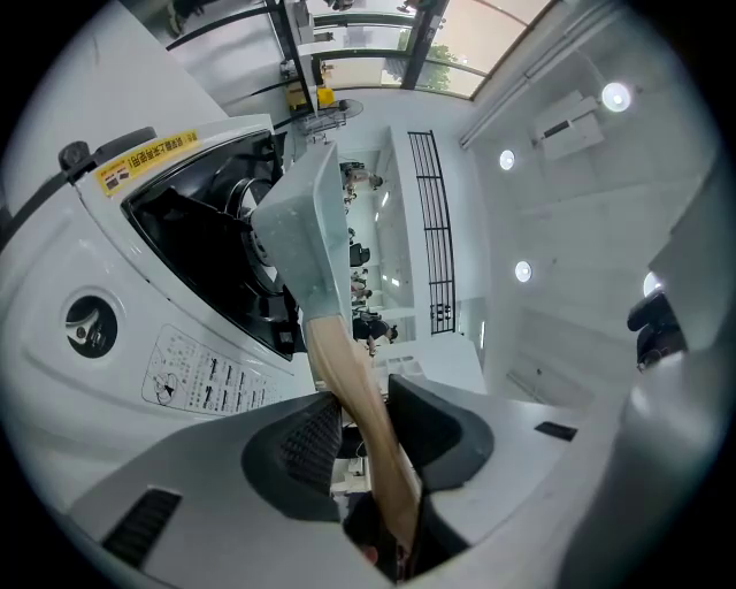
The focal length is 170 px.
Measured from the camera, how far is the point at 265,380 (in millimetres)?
161

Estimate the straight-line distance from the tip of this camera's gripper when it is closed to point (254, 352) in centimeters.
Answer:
13.1

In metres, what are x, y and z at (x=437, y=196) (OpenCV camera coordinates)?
(1.745, -2.468, 3.848)

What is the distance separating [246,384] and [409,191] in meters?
4.620

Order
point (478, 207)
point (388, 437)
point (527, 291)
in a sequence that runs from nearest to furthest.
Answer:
point (388, 437)
point (527, 291)
point (478, 207)

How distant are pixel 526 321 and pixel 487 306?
1.153 meters

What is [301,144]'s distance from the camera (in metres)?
2.731

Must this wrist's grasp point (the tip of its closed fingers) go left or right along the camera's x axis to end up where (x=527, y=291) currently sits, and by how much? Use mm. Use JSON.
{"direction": "right", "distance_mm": 3665}

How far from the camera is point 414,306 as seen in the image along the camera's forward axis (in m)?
4.201

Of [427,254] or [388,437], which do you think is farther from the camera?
[427,254]

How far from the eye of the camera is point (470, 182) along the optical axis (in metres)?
3.794

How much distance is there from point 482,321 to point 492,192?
350.4 centimetres

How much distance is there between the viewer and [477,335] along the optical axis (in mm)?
4535

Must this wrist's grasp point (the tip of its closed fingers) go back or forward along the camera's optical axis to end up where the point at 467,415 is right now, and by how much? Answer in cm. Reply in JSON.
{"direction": "back", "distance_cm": 5.5}

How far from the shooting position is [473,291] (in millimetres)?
4287

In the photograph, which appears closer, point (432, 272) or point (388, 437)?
point (388, 437)

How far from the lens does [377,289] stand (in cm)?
504.9

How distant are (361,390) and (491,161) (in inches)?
220.25

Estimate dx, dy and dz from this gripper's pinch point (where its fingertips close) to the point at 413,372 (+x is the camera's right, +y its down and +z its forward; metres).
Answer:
(0.860, 1.434, 2.987)

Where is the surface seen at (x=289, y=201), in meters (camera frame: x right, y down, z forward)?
(-0.039, -0.046, 0.076)

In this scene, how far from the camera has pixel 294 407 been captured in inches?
2.83

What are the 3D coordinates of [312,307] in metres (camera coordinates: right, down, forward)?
(-0.033, 0.008, 0.100)

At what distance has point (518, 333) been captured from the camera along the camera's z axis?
3492mm

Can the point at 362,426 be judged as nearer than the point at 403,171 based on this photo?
Yes

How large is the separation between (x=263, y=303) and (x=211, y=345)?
3.50 inches

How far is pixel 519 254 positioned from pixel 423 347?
3.153 metres

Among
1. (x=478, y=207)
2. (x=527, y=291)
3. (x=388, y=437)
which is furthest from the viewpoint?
(x=478, y=207)
